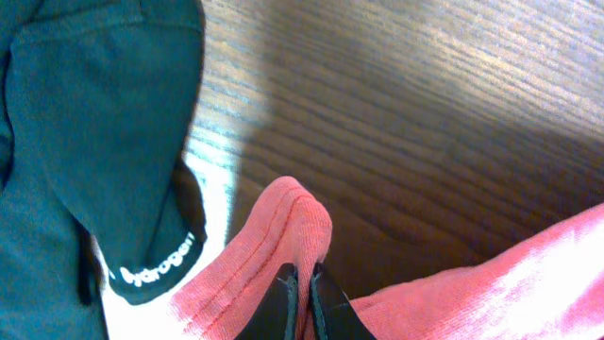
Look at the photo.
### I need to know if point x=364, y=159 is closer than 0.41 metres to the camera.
yes

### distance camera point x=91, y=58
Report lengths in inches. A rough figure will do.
6 inches

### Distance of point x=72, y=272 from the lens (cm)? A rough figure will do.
18 centimetres

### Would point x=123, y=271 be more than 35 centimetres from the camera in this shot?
no

